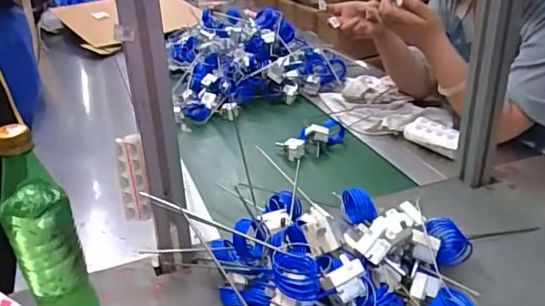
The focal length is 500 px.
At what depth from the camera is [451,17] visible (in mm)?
1024

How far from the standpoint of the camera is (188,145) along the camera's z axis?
1.030m

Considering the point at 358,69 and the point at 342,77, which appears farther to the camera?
the point at 358,69

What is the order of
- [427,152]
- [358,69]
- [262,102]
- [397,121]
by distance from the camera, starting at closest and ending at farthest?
[427,152], [397,121], [262,102], [358,69]

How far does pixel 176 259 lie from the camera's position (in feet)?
2.030

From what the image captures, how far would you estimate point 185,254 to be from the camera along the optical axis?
0.614 meters

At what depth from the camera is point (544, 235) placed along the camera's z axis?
0.653m

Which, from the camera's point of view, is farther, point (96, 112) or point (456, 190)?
point (96, 112)

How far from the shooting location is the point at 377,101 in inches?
41.43

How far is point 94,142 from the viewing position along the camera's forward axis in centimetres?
177.5

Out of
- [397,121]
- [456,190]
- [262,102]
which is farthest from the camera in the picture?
[262,102]

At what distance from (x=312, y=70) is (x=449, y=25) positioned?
307 mm

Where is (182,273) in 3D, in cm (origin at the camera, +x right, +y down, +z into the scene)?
(-11.2, 15.0, 62.7)

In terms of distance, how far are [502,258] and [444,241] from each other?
0.315 ft

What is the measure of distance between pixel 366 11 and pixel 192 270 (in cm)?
56.0

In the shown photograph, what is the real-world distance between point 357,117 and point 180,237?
52.6 cm

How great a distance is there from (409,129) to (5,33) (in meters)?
0.871

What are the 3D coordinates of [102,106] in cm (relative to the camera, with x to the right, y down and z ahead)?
(-59.0, -16.0, 174.3)

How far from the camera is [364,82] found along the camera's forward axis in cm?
109.3

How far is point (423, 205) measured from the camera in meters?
0.728

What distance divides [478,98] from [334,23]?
28.4 centimetres

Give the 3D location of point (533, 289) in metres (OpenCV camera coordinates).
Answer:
(0.306, 0.160, 0.589)
